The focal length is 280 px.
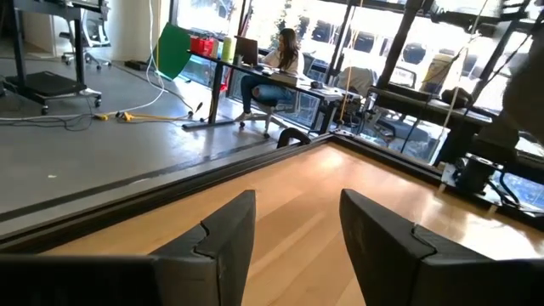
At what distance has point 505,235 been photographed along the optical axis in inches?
20.54

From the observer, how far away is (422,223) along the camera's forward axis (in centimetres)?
48.6

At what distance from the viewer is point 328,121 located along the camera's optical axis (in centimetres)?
257.7

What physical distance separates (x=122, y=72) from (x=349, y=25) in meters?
3.92

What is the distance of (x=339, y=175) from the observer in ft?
1.97

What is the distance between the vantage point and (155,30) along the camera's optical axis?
16.618 ft

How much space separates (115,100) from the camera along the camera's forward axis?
3480 mm

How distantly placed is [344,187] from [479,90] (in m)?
1.04

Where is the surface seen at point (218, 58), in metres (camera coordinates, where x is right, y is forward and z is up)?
(-0.578, 2.847, 1.015)

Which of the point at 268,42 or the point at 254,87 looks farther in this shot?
the point at 268,42

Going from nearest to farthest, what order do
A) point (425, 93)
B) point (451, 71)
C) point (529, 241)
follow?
point (529, 241) → point (425, 93) → point (451, 71)

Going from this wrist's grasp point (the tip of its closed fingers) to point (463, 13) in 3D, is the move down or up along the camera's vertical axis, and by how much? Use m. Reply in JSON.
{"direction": "up", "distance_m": 0.636}

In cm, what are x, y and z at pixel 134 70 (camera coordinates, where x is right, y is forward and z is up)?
(-259.3, 506.1, 159.1)

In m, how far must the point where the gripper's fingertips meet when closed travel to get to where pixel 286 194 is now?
0.36

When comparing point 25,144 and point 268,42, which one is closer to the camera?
point 25,144

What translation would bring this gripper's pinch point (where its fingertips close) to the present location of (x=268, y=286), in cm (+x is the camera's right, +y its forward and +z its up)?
(-1.7, 17.4, -11.7)

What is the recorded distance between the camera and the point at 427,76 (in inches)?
60.22

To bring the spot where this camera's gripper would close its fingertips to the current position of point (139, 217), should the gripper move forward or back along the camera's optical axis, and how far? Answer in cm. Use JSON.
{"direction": "forward", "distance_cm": 22.2}

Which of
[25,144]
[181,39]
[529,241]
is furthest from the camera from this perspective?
[181,39]

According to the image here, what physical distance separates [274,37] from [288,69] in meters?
1.04

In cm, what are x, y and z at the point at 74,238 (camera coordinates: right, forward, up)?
(-20.4, 27.7, -8.4)

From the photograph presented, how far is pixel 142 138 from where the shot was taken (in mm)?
2688

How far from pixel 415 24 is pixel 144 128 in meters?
2.66

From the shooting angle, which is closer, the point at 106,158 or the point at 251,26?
the point at 106,158

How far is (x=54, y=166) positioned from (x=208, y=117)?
186.2 centimetres

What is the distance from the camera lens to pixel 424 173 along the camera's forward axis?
2.282 ft

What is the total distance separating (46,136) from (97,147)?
428mm
